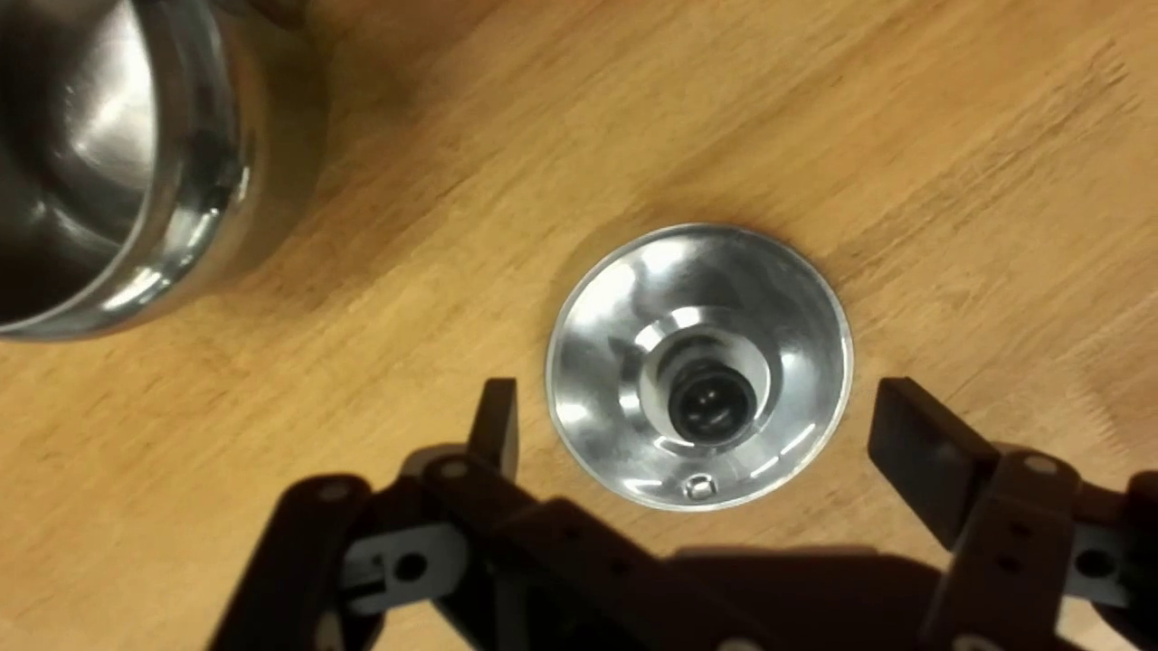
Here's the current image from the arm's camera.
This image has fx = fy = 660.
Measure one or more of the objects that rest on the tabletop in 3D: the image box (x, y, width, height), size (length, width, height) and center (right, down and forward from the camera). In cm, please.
- silver metal lid: [546, 224, 307, 287]; [9.1, 9.1, 2.9]; [3.7, 1.8, 20.0] cm

